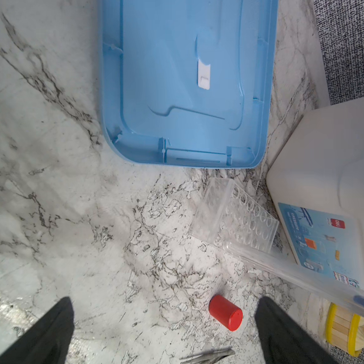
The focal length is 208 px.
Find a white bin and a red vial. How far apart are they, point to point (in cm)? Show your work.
White bin: pixel (340, 161), depth ~ 26.5 cm
Red vial: pixel (226, 312), depth ~ 27.4 cm
Difference in the image plane ~ 23.4 cm
Depth difference = 27.4 - 26.5 = 0.9 cm
Total distance = sqrt(difference in the image plane**2 + depth difference**2) = sqrt(23.4**2 + 0.9**2) = 23.4 cm
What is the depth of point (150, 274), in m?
0.23
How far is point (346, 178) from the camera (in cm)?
24.6
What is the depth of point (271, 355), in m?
0.06
